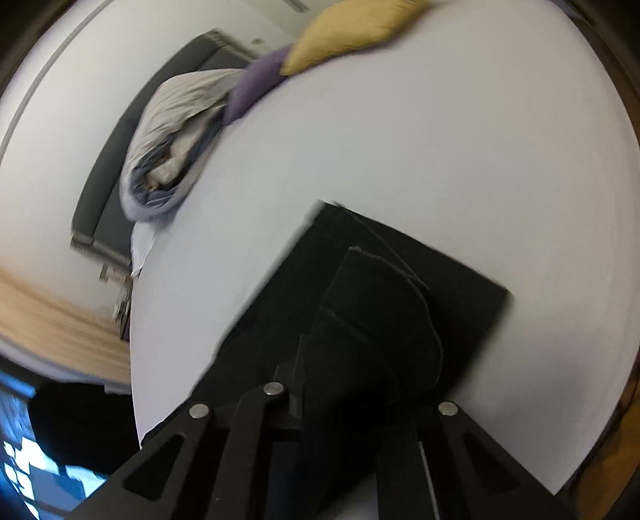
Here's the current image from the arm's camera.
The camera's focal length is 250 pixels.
proximity winner the spot at pixel (407, 163) vs the spot at pixel (492, 189) ... the spot at pixel (492, 189)
3D dist the spot at pixel (407, 163) to the spot at pixel (279, 217) ... 13 cm
spatial distance the spot at pixel (323, 171) to the spot at pixel (492, 189) ... 15 cm
farther from viewpoint the spot at pixel (279, 217) vs the spot at pixel (129, 243) ... the spot at pixel (129, 243)
Euclidean distance the spot at pixel (186, 131) to the spot at pixel (129, 243) ... 128 cm
